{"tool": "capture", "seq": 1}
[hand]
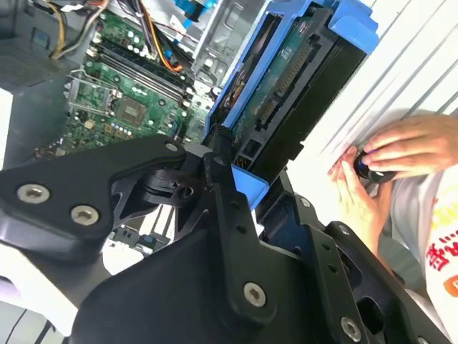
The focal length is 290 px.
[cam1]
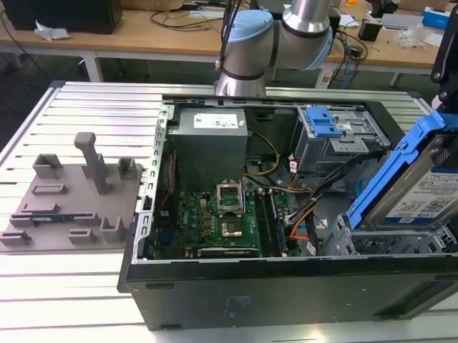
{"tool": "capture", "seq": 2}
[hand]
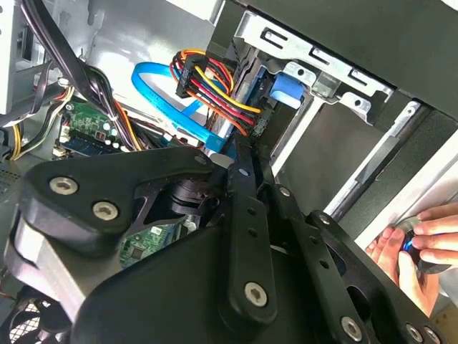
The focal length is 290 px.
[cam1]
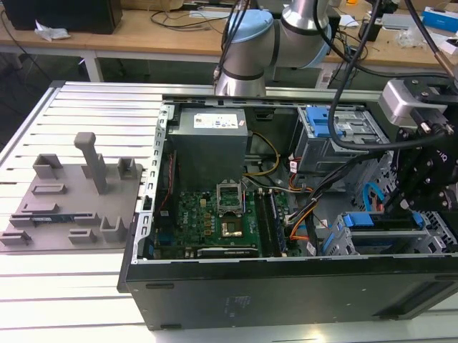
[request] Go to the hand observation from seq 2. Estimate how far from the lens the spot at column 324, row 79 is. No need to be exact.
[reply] 6 inches.
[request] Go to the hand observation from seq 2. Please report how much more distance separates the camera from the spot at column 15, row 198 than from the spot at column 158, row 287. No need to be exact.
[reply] 9 inches.
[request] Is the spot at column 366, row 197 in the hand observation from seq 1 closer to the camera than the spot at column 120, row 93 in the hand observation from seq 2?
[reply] No.
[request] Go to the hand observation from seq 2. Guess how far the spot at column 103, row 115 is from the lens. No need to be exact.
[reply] 12 inches.
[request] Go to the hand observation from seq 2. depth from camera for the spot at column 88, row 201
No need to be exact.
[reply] 3 inches.
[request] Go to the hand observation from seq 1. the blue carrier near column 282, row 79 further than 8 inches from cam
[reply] No.
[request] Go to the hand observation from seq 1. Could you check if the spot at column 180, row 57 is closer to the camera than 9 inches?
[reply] No.
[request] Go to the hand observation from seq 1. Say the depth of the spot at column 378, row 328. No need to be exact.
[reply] 3 inches.
